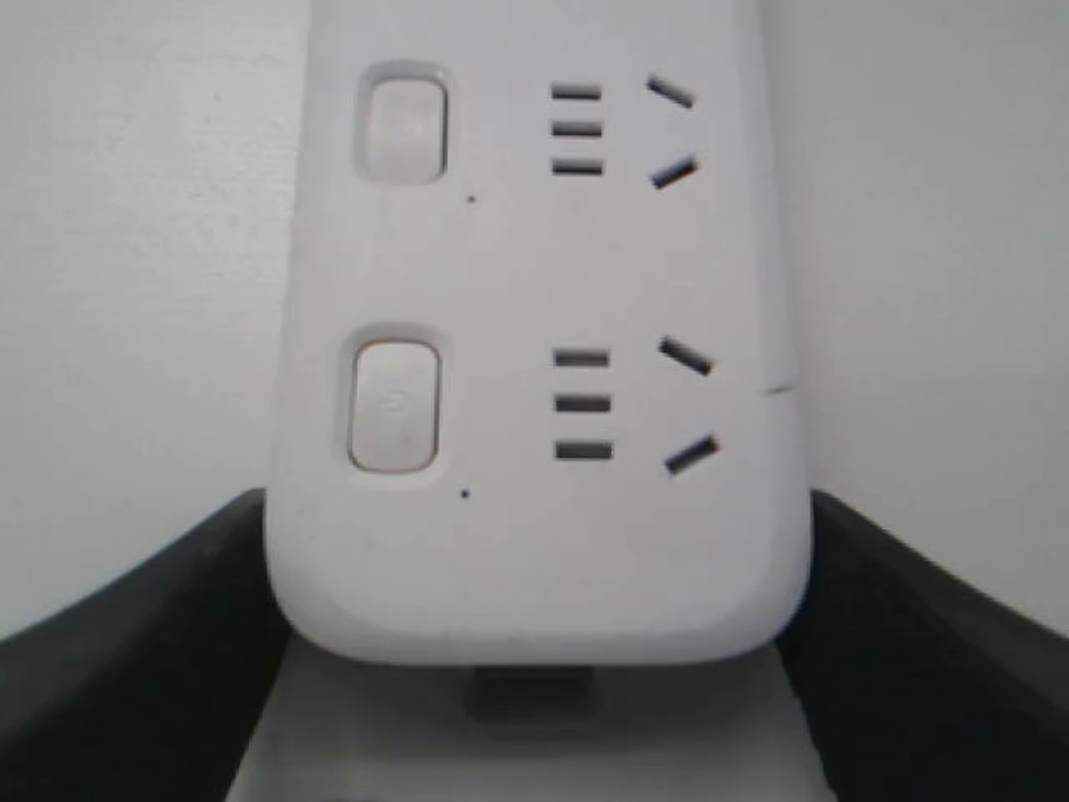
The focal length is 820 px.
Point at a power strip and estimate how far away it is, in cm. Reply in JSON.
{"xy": [540, 443], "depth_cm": 10.6}
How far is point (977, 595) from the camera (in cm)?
9.1
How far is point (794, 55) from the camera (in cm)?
16.5
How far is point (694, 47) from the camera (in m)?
0.13
